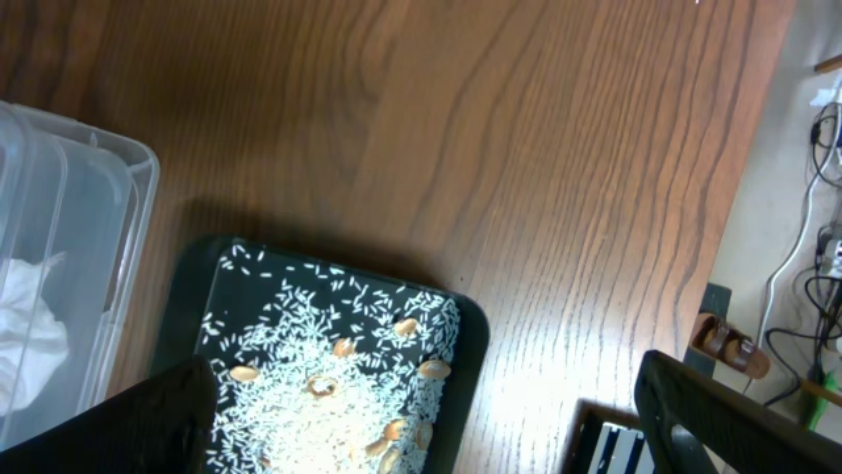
> I need the approach-axis distance from the fingertips to the black tray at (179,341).
Options: 10cm | 15cm
15cm
> What lateral offset do the fingertips have to make up to be aligned with the black tray?
Options: 16cm to the left | 16cm to the right
16cm to the left
